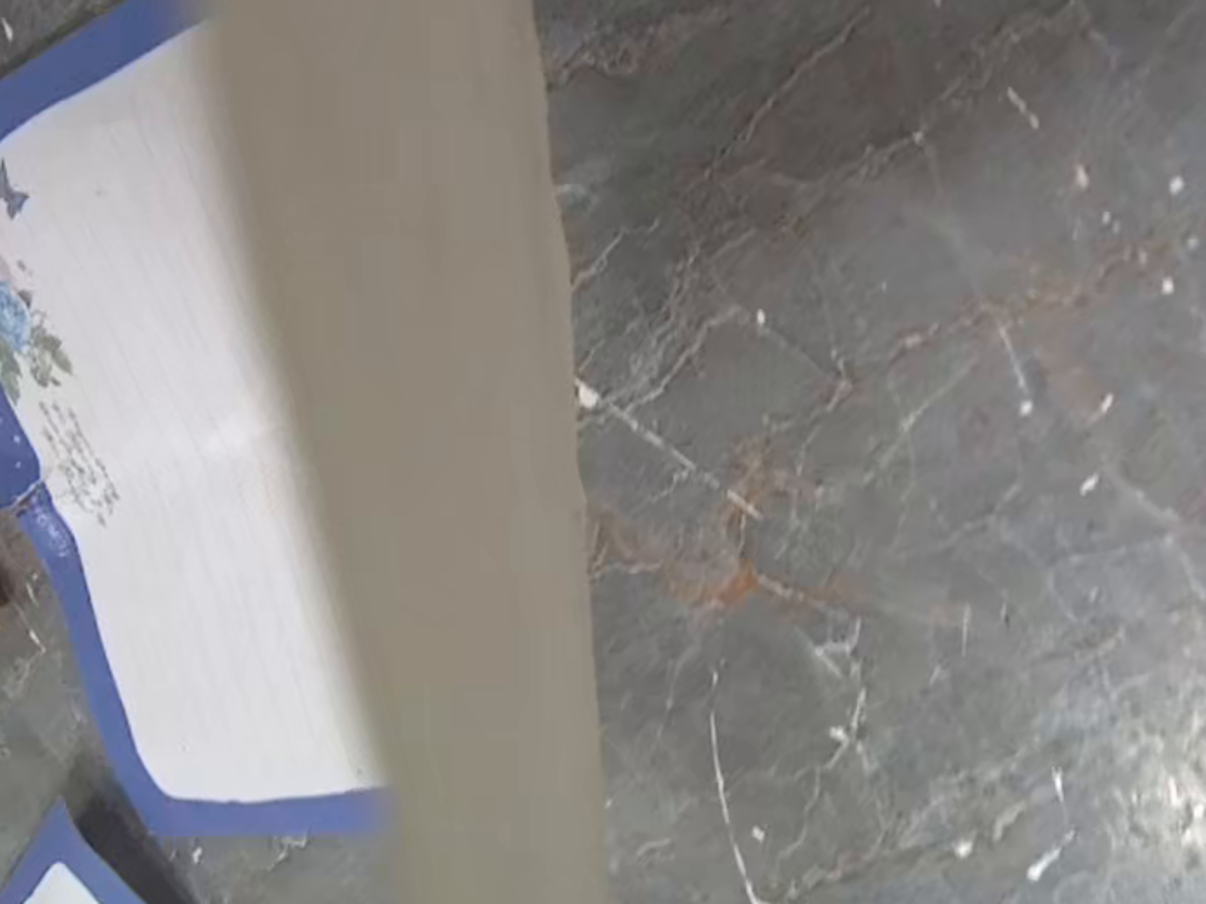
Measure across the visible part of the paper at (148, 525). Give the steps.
Physical size: about 17.2 cm
Endpoints: (35, 57), (222, 831)
Size in pixels = sqrt((222 - 35)^2 + (831 - 57)^2) = 796 px
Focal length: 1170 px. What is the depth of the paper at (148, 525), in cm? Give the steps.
Depth = focal length * physical size / size in pixels = 1170 * 17.2 / 796 = 25.3 cm
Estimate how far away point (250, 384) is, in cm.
23.8
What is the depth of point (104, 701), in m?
0.290
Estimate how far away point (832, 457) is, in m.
0.182
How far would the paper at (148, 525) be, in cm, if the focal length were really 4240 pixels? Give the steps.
Depth = focal length * physical size / size in pixels = 4240 * 17.2 / 796 = 91.6 cm
